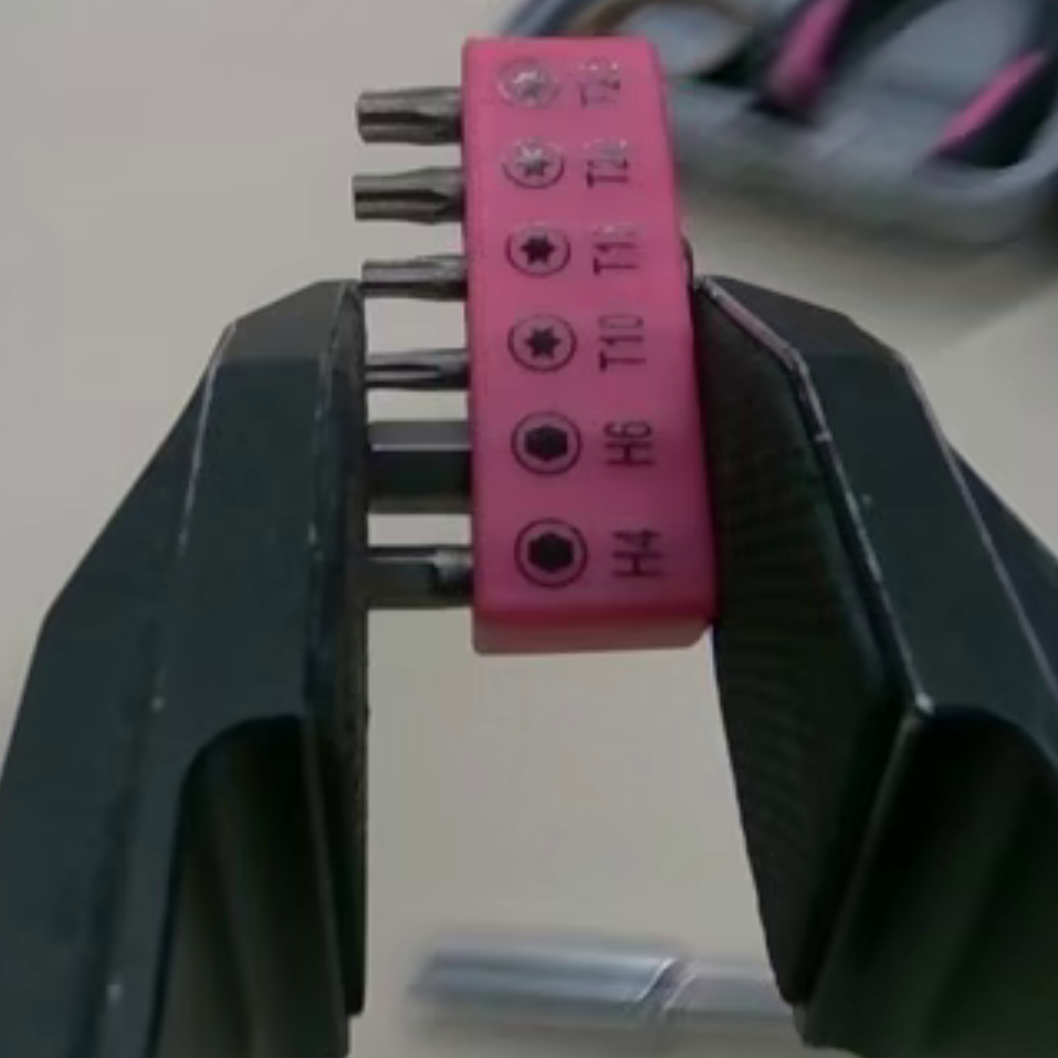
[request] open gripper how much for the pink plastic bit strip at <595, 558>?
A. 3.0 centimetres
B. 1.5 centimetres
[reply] B
